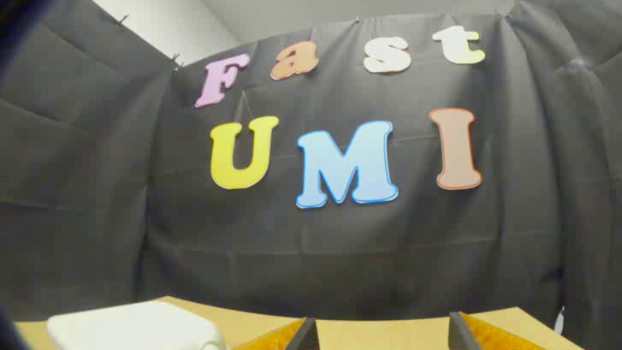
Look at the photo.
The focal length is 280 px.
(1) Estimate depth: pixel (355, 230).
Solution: 581mm
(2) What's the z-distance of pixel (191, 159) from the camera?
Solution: 743mm
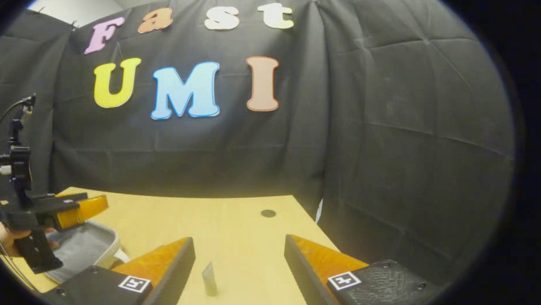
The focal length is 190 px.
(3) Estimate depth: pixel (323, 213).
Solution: 926mm
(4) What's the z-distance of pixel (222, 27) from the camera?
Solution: 757mm
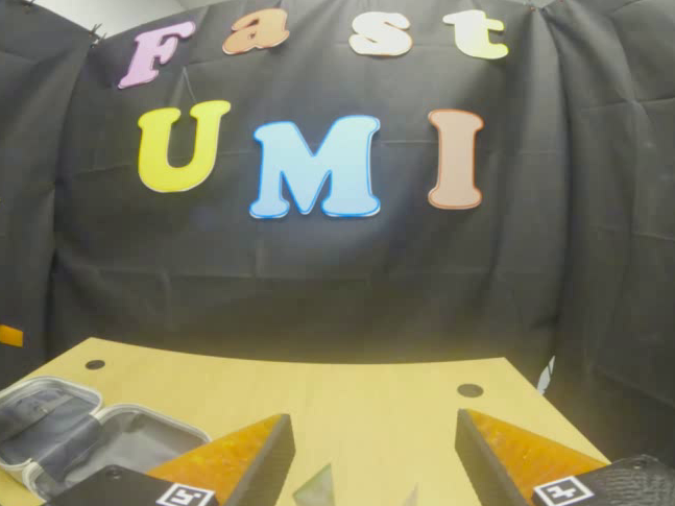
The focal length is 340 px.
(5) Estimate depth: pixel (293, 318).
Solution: 881mm
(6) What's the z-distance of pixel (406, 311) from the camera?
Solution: 858mm
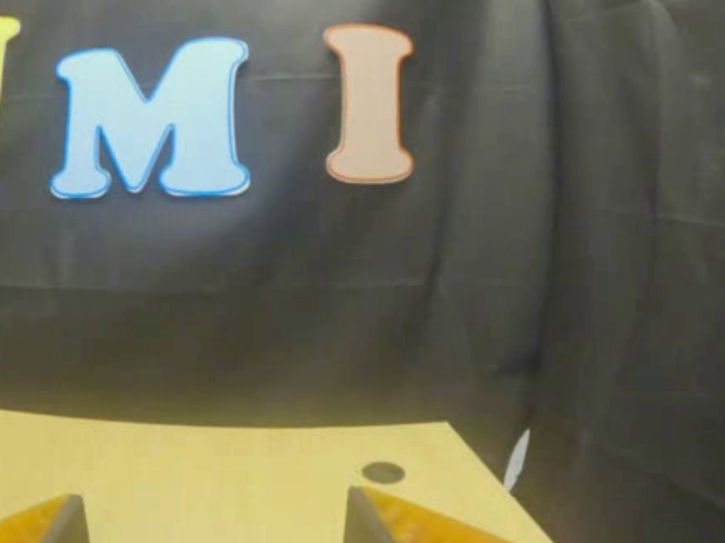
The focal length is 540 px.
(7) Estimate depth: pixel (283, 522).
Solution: 517mm
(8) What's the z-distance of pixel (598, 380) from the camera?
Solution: 793mm
